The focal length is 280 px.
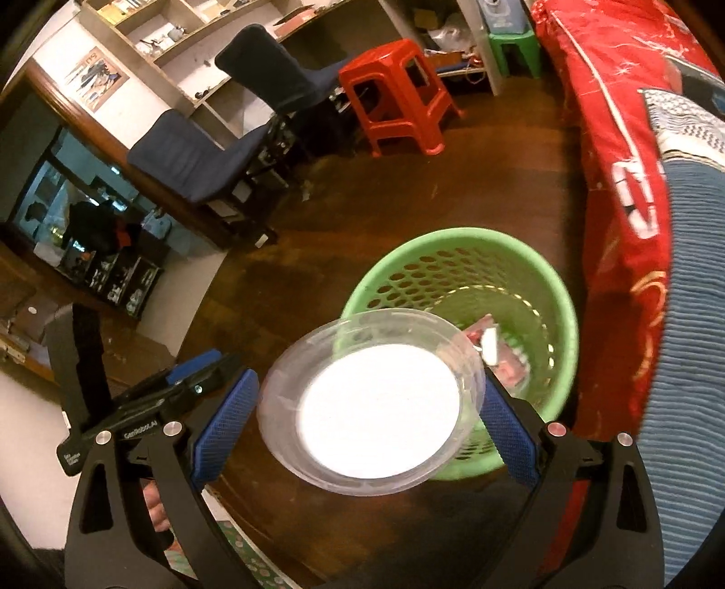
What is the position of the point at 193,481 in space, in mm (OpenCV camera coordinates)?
(-46, 51, 52)

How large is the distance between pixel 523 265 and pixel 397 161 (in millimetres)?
1015

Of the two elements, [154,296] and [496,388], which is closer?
[496,388]

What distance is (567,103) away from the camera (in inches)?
17.64

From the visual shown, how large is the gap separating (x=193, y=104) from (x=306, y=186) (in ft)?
2.618

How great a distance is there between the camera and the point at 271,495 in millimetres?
701

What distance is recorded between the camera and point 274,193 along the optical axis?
1557mm

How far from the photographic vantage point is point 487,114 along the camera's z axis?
3.266 ft

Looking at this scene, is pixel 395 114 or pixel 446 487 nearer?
pixel 446 487

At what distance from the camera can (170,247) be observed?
2.462 m

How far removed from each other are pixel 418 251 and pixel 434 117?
0.927 meters

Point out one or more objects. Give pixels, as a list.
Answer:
- clear round plastic container (376, 399)
- blue blanket (689, 317)

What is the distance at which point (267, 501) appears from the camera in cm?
69.4

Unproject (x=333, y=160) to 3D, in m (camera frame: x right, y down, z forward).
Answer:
(-0.171, -0.713, 1.387)

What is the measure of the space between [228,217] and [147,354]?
3.175ft

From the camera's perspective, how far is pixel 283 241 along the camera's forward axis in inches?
49.62

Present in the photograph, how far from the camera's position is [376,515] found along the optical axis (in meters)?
0.545

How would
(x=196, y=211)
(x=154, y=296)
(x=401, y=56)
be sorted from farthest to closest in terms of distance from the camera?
(x=154, y=296) → (x=196, y=211) → (x=401, y=56)
